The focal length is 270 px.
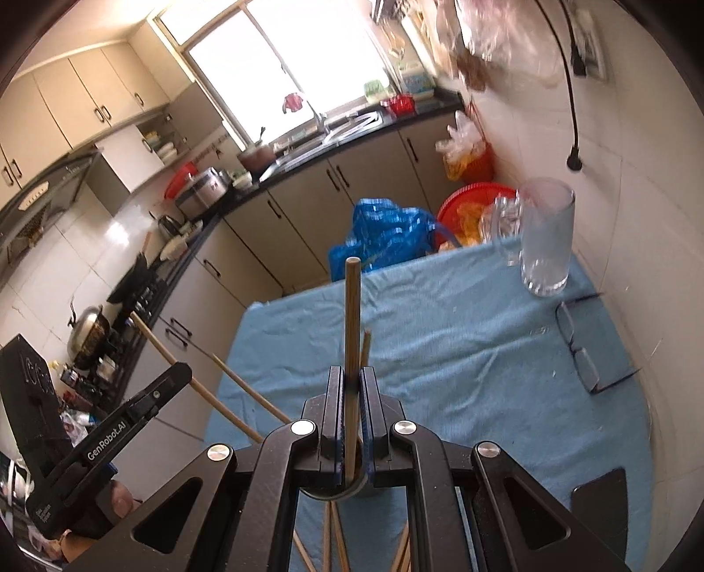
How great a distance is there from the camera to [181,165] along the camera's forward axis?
5.240 ft

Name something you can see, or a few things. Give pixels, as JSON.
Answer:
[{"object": "glass mug", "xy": [546, 238]}]

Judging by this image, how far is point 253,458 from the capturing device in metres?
0.068

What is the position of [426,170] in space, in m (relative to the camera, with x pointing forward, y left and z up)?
(1.158, -0.382, 0.649)

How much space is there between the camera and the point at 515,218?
12.00 inches

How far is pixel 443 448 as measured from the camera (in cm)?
6.6

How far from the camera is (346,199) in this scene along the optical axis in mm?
1325

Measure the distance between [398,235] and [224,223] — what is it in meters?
1.196

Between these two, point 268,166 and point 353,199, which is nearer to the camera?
point 353,199

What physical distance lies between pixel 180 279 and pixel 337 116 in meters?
1.337

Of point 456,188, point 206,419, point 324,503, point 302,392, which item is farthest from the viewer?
point 456,188

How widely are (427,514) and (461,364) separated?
12.24 inches

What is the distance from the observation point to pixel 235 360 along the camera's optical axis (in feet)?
1.773

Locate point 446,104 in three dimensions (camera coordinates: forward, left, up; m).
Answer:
(0.920, -0.453, 0.912)

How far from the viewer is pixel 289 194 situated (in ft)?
4.328

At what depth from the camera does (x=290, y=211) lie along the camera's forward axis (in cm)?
139.6

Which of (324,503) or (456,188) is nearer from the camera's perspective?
(324,503)

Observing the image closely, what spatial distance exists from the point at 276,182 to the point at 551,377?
138.5cm
